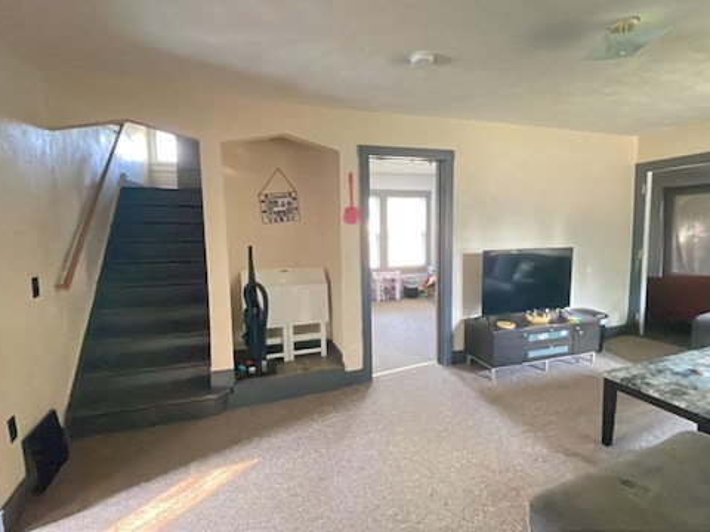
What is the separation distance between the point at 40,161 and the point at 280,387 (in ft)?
7.26

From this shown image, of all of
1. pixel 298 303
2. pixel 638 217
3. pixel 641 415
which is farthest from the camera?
pixel 638 217

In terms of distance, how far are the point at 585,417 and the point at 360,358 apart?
71.1 inches

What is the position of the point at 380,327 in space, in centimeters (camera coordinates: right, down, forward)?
(36, 83, 553)

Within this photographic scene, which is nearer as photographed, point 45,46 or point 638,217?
point 45,46

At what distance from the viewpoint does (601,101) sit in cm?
308

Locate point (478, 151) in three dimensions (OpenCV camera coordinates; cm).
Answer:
(120, -111, 390)

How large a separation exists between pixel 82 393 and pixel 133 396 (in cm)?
36

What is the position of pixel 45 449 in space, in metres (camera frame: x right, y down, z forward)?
(-1.71, 1.02, 2.39)

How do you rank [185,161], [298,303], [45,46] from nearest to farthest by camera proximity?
[45,46] → [298,303] → [185,161]

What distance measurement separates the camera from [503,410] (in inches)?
119

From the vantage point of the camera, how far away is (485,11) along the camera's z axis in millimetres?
1729

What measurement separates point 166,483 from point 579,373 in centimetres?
338

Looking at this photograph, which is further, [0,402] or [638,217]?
[638,217]

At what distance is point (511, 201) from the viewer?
4.10 meters

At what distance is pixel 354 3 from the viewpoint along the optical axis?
1699 millimetres

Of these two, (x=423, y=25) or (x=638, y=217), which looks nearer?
(x=423, y=25)

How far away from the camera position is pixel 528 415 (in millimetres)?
2913

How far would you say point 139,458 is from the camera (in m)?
2.58

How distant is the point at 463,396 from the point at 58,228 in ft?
10.4

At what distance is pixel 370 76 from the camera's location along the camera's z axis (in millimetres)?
2563

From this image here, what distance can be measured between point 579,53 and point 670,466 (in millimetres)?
2042

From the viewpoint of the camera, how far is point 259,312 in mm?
3507
